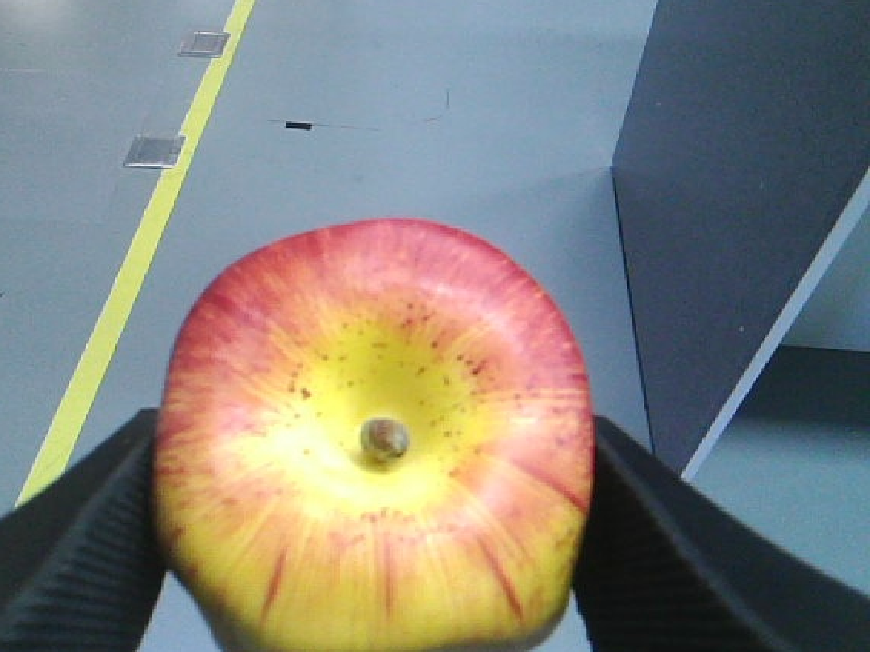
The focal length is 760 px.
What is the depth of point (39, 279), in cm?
150.2
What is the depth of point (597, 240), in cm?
153.2
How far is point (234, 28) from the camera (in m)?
2.085
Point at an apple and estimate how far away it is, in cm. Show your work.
Pixel: (372, 486)
Opposite edges: (155, 446), (591, 440)
Span in the image = sqrt((591 - 155)^2 + (446 - 440)^2) = 436 px
Actual span ≈ 6.6 cm
Distance = focal length * actual span / span in the image = 760 * 6.6 / 436 = 11.5 cm
